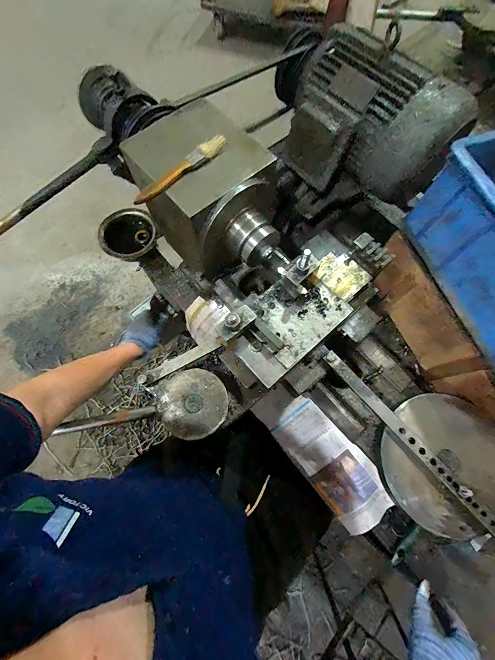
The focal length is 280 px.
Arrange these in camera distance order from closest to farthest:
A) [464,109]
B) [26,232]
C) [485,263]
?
[485,263], [464,109], [26,232]

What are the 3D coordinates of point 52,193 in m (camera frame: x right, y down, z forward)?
(-0.345, -0.242, 0.498)

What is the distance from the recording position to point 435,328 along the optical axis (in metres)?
0.51

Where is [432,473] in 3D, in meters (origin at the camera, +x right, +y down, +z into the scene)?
(0.259, 0.201, 0.395)

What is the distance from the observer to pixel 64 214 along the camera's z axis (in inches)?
55.29

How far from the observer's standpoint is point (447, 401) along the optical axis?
0.43m

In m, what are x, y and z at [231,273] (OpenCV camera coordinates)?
(-0.032, -0.110, 0.546)

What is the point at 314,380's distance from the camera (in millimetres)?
450

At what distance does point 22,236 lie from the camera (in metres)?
1.40

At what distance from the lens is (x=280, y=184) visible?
63.5cm

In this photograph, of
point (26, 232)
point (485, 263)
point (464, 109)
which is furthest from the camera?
point (26, 232)

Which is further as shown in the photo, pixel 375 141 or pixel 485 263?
pixel 375 141

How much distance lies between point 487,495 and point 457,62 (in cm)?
123.4

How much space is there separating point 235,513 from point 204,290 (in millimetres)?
397

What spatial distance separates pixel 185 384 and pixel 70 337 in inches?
48.55

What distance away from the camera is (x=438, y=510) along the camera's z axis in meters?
0.39

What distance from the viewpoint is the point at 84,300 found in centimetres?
144.0

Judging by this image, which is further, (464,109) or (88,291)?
(88,291)

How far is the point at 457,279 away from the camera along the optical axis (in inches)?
17.02

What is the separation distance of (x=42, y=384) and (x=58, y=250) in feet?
4.77

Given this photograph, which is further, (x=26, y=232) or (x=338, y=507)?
(x=26, y=232)

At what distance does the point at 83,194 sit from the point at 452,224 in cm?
153.3

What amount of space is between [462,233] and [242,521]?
56.7 centimetres
